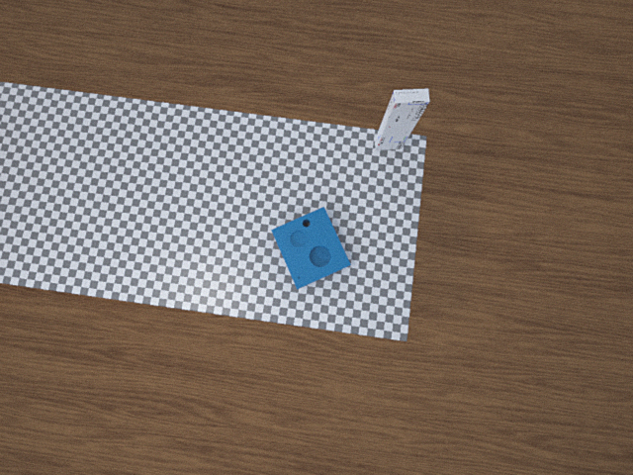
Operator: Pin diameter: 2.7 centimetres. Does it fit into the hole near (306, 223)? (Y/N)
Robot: N
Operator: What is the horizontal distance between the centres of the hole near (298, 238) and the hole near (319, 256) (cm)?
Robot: ~6.4 centimetres
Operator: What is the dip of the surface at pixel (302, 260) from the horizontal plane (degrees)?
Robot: ~0 degrees
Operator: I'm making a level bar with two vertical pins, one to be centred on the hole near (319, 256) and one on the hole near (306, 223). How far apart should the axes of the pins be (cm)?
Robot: ~8.3 centimetres
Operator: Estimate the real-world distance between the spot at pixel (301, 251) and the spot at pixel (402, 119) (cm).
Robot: ~35.2 centimetres
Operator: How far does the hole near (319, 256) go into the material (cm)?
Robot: ~1.5 centimetres
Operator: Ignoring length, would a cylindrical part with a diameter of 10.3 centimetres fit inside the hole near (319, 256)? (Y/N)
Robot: N
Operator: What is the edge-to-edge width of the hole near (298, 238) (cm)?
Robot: ~3.7 centimetres
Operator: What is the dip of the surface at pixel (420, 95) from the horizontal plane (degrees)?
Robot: ~0 degrees
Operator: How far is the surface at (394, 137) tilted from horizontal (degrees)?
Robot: ~90 degrees
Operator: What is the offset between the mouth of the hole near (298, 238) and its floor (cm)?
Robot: ~0.7 centimetres
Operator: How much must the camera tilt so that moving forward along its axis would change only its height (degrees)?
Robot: ~8 degrees
